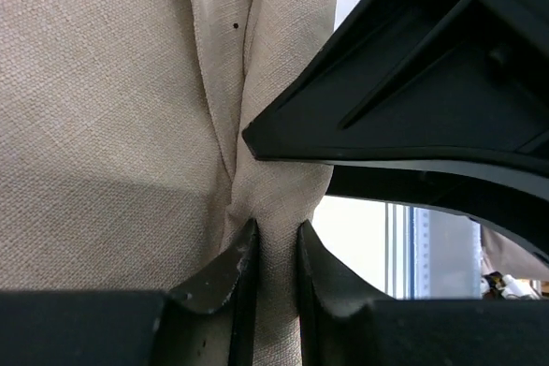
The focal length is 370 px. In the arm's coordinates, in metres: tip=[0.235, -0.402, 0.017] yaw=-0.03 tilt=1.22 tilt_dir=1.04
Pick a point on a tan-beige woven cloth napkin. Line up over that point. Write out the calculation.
Tan-beige woven cloth napkin: at (88, 95)
Going straight down, the gripper lands at: (245, 226)
Offset right in the picture ≈ -0.070 m
Offset up in the picture ≈ 0.040 m
Picture right, in the arm's axes = (cos(yaw), sin(yaw)) = (cos(-0.03), sin(-0.03)) = (1.000, -0.030)
Picture up, in the arm's axes = (-sin(yaw), cos(yaw)) = (0.030, 1.000)
Move = offset right · picture right + offset up · picture up = -0.070 · (1.000, -0.030) + 0.040 · (0.030, 1.000) = (-0.069, 0.042) m
Goal = tip + move = (0.235, -0.402) + (-0.069, 0.042) = (0.166, -0.360) m
Distance to move = √((-0.069)² + 0.042²) = 0.081 m
Already lined up (within 0.02 m)? 0.081 ≥ 0.02, so no
